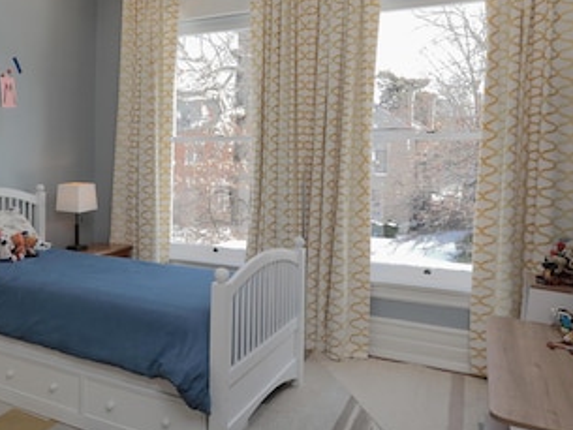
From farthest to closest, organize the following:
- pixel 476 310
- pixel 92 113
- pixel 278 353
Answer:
1. pixel 92 113
2. pixel 476 310
3. pixel 278 353

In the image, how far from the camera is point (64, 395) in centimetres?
232

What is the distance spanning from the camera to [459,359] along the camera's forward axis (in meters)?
3.56

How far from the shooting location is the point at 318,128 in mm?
3513

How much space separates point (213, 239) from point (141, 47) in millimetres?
1637

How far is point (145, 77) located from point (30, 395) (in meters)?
2.51

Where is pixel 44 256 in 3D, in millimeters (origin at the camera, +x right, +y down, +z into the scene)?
(-1506, 263, 3031)

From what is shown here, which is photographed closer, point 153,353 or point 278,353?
point 153,353

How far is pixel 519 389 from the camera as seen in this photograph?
1904mm

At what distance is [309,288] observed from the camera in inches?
141

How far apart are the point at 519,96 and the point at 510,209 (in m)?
0.63

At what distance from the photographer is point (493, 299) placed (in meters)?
3.37

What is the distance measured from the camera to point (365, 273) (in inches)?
141

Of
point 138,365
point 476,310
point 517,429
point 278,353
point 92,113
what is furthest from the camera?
point 92,113

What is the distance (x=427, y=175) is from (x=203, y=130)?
1638mm

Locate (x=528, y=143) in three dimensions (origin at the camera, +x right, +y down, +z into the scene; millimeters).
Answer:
(1283, -411, 3235)

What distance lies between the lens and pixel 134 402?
7.20 feet

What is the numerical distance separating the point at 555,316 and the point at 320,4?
7.24ft

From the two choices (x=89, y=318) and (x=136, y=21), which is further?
(x=136, y=21)

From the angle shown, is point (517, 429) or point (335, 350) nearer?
point (517, 429)

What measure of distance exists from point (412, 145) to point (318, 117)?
65 centimetres

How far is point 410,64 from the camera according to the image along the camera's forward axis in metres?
3.64

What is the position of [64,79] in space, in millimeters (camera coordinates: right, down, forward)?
(-1761, -1077, 3827)
